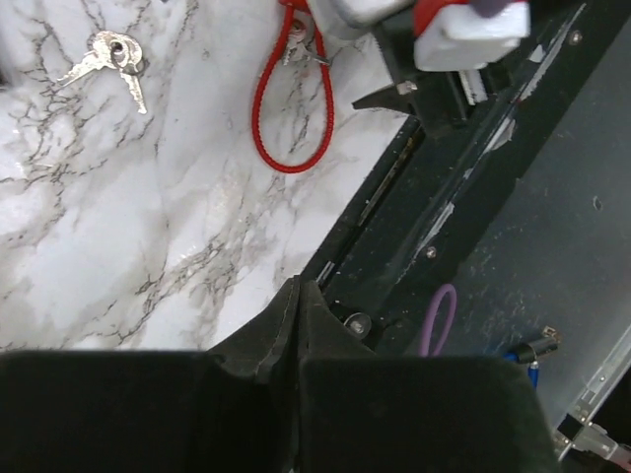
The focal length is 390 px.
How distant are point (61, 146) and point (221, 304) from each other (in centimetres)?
15.1

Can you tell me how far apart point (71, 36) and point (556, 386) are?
66.8cm

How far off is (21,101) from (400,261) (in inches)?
11.84

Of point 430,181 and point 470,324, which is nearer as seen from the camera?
point 430,181

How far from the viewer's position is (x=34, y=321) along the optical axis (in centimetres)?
25.4

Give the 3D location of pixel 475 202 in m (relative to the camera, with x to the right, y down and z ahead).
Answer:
(0.153, -0.038, 0.374)

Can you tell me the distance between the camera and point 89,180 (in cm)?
24.1

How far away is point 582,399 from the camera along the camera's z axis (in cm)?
58.9

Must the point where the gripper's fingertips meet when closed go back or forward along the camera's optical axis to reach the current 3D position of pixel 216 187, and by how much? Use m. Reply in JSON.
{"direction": "forward", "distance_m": 0.125}

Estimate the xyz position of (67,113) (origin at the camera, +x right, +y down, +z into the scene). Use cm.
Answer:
(-14.8, -7.5, 22.6)

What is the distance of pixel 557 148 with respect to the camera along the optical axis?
1.297ft

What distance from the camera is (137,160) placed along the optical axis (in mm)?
248

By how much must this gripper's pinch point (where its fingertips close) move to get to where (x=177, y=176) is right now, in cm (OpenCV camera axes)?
(-8.9, -6.2, 11.2)

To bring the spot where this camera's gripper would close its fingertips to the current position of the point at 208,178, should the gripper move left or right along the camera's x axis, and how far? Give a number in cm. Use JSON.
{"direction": "left", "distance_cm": 7.0}

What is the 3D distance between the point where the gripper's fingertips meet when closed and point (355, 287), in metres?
0.21

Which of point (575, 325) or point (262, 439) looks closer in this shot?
point (262, 439)

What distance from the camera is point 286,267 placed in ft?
1.04

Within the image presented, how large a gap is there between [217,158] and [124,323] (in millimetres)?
138

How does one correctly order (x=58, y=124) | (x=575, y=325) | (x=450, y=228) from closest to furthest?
1. (x=58, y=124)
2. (x=450, y=228)
3. (x=575, y=325)

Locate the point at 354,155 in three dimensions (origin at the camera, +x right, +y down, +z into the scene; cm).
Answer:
(2.9, -6.9, 30.9)

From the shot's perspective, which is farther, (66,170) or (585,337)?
(585,337)

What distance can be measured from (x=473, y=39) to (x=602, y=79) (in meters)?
0.42

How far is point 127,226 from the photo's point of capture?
0.848ft

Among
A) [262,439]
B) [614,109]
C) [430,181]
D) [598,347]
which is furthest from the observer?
[598,347]

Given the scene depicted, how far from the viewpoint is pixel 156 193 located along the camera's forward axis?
259mm

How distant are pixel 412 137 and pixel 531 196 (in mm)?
168

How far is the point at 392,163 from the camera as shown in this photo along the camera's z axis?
1.078 ft
